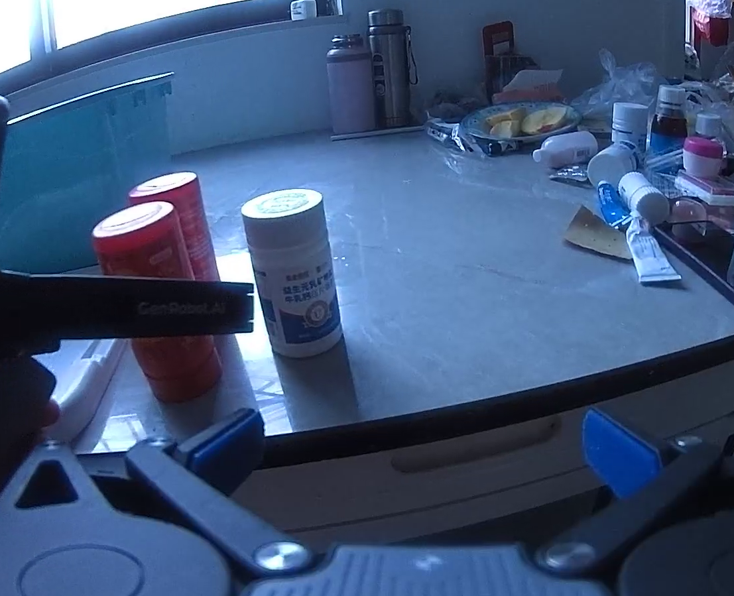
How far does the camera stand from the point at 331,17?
2.830 feet

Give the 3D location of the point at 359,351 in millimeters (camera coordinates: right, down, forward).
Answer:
(-5, 32, 293)

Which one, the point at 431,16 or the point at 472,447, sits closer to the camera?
the point at 472,447

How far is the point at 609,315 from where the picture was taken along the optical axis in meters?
0.29

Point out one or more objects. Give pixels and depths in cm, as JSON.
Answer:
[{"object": "red canisters", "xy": [148, 261], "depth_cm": 22.6}, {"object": "drawer", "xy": [499, 460], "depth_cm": 25.1}]

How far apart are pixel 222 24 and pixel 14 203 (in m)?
0.77

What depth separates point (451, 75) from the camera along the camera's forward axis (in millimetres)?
924

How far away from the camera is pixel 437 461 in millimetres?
246

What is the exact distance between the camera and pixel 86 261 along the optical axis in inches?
17.85

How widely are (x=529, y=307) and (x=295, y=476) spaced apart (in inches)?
7.25

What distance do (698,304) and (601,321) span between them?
8.2cm

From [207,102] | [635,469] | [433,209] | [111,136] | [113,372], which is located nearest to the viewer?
[635,469]

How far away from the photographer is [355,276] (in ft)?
1.25

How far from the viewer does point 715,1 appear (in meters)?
2.48

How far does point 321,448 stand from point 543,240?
0.886 ft

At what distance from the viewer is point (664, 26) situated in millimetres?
891

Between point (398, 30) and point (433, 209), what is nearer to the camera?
point (433, 209)

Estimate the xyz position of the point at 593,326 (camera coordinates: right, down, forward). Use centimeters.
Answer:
(14.1, 1.8, 28.7)
